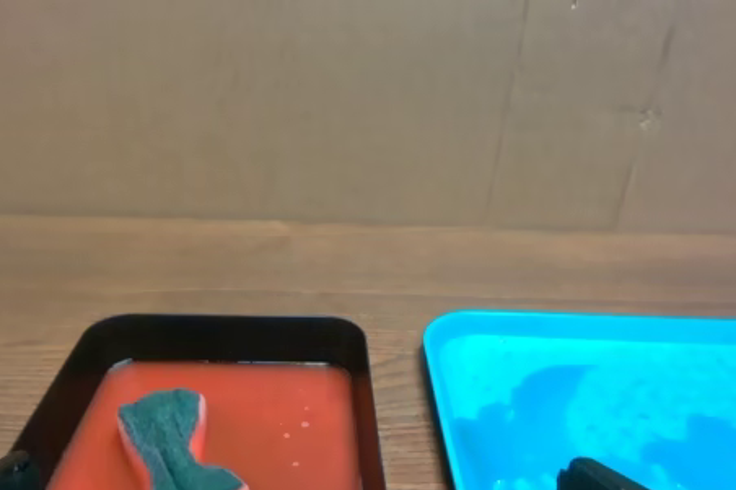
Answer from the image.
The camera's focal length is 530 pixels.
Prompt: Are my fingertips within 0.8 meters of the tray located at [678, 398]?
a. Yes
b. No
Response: a

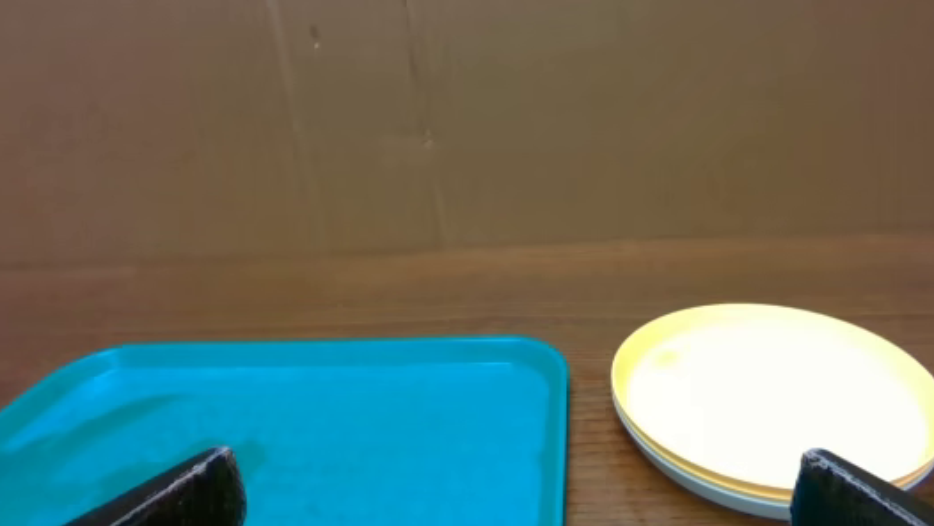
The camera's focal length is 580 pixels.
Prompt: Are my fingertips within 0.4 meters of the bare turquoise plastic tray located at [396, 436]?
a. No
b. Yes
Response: b

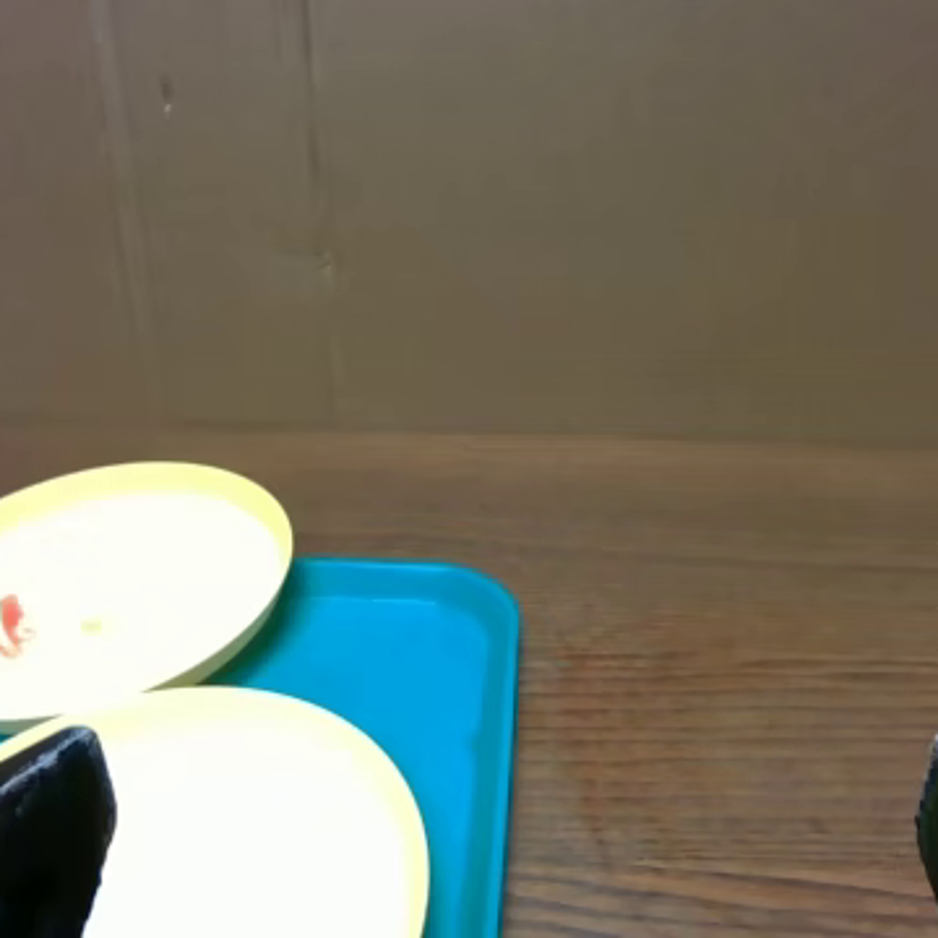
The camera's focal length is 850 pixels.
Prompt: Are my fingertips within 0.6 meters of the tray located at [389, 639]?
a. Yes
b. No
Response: a

